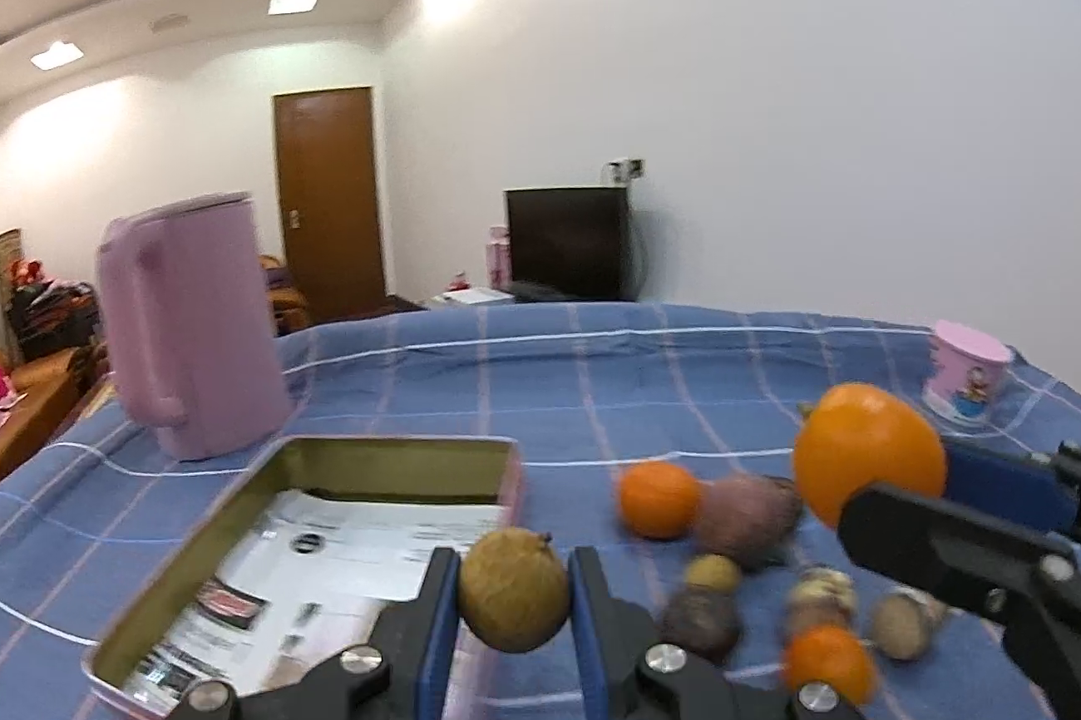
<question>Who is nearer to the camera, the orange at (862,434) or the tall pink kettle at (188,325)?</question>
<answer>The orange.</answer>
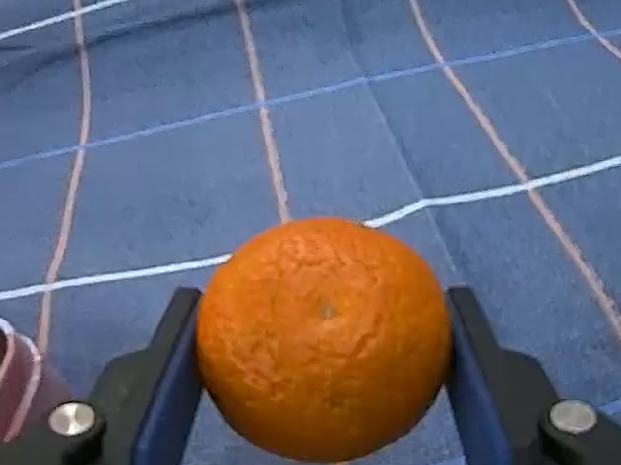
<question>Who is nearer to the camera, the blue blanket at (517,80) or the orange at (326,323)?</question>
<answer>The orange.</answer>
